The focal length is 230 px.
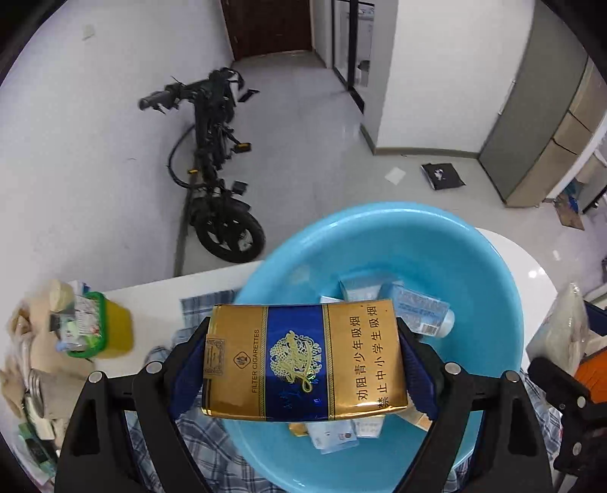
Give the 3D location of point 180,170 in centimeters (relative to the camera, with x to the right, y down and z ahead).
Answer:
(-77.7, -54.6, 125.5)

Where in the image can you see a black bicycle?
(215,159)

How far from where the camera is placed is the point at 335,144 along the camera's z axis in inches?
59.10

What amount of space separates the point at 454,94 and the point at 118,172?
1811 mm

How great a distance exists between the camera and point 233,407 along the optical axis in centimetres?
7.6

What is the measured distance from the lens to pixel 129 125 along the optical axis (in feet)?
2.30

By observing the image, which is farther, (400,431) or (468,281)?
(400,431)

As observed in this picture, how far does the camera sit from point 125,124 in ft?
2.20

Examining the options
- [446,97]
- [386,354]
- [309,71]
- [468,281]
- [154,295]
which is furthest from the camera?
[309,71]

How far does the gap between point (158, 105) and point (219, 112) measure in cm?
69.2

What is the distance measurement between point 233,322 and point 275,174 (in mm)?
1428

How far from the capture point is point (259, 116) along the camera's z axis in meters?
1.73

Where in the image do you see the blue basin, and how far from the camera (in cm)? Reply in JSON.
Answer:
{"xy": [379, 234], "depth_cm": 18.5}

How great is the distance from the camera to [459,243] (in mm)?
178

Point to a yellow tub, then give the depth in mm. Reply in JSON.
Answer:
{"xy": [110, 325], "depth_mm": 256}

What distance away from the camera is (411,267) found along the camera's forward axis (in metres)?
0.23

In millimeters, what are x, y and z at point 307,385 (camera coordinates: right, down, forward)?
(2, 50, 81)

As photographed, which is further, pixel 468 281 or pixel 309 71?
pixel 309 71

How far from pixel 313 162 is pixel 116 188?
1.16 m

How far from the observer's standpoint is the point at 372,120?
1311 mm
